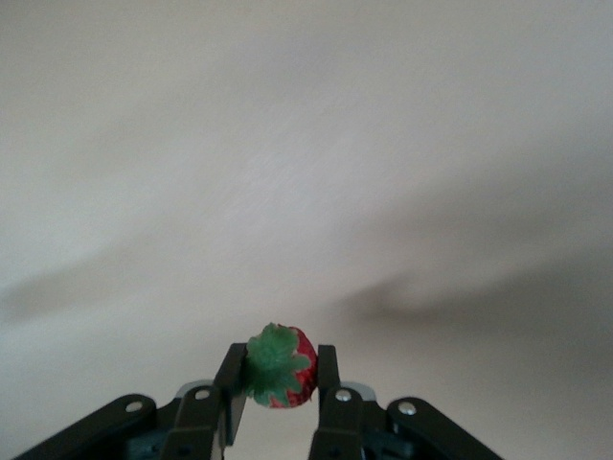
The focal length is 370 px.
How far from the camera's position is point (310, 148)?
227mm

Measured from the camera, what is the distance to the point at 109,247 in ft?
0.877

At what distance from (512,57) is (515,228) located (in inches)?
3.64

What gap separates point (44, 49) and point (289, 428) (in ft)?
1.036

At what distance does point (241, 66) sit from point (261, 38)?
0.066ft

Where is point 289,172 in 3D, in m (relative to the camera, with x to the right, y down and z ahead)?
(-0.012, -0.036, 0.231)

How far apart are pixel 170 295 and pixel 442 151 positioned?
20.3 cm

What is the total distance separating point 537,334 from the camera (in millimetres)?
209

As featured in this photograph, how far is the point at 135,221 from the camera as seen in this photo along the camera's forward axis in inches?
10.23

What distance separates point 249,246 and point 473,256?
13.7 cm

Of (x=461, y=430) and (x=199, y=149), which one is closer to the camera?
(x=461, y=430)

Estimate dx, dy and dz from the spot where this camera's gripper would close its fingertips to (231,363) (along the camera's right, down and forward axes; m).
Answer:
(-0.019, -0.010, -0.024)

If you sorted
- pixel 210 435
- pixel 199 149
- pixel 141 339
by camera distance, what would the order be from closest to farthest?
pixel 210 435
pixel 199 149
pixel 141 339

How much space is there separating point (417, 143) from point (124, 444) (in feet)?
0.632

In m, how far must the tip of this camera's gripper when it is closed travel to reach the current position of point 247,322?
0.091

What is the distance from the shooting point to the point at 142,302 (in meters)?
0.267

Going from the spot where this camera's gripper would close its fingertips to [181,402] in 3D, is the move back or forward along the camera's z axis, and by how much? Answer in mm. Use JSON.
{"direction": "back", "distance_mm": 49}

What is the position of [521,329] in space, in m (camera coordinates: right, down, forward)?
(0.122, 0.056, 0.211)

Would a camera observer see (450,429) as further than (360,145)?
No

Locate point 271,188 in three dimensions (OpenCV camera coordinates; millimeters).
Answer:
(-24, -27, 235)

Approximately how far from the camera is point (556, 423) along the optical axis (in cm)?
21.2

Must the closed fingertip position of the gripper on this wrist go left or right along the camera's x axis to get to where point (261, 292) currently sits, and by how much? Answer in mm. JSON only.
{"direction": "left", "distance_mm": 21}

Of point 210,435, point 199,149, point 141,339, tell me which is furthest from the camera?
point 141,339

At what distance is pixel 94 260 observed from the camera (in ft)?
0.891

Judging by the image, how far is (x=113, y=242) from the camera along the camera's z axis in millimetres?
266

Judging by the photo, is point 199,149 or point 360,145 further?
point 199,149

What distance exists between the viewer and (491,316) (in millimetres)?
214
